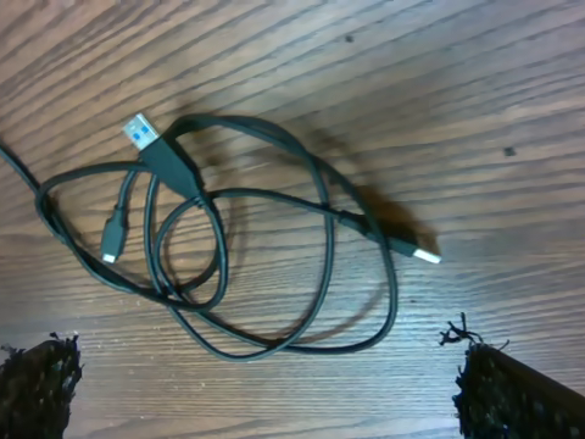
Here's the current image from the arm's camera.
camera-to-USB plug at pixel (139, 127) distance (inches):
6.3
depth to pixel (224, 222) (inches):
8.4
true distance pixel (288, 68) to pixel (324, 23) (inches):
0.9
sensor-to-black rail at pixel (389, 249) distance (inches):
Not in this picture.
